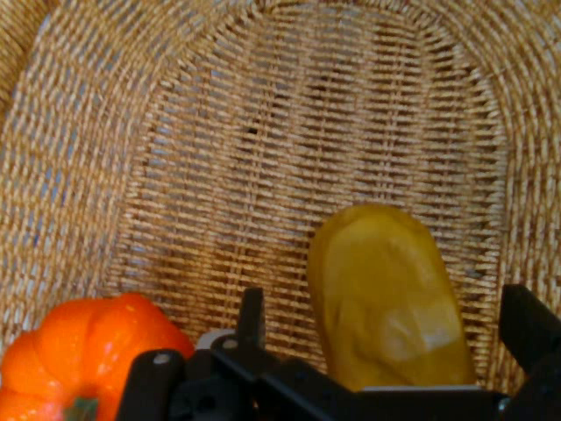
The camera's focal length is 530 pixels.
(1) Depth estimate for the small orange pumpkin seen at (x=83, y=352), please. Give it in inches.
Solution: approx. 7.8 inches
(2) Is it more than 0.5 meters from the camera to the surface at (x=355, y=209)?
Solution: nope
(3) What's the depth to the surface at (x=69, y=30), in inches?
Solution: approx. 9.4 inches
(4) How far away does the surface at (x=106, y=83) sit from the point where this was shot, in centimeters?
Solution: approx. 25.4 centimeters
